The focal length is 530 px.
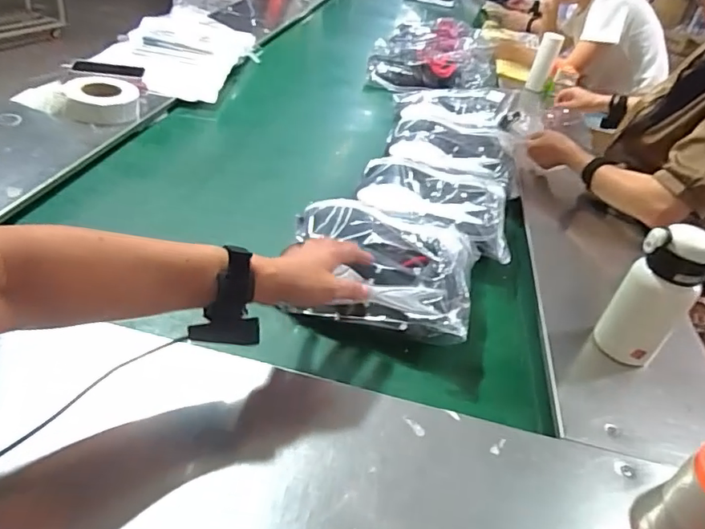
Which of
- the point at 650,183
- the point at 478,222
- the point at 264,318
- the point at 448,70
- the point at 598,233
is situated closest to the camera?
the point at 264,318

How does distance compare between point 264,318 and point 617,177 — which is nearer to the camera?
point 264,318

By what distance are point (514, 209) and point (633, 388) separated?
0.479m

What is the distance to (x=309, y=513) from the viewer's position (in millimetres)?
482

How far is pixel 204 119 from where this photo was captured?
122.2 centimetres

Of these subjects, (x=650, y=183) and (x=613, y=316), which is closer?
(x=613, y=316)

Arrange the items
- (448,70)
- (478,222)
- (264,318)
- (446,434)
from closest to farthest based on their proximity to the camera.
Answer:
(446,434)
(264,318)
(478,222)
(448,70)

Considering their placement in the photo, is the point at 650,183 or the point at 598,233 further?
the point at 598,233

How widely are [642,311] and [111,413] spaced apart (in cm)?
64.2

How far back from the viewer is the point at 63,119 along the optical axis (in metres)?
1.046

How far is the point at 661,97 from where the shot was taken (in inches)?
43.60

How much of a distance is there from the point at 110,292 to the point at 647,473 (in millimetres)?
588

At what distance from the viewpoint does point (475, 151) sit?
1090mm

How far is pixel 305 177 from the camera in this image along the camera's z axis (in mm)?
1082

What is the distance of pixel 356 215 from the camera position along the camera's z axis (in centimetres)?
79.6

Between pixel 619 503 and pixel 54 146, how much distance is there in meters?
1.014

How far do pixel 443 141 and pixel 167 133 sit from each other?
597mm

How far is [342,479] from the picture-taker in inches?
20.18

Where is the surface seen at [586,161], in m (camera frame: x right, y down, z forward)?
(0.486, -0.213, 1.095)

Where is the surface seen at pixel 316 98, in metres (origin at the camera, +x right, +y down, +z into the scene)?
(-0.104, -0.480, 1.519)

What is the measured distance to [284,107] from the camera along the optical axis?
1408mm

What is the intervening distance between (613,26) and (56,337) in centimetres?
192.0

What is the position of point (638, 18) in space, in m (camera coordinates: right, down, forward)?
(0.982, -0.845, 1.814)
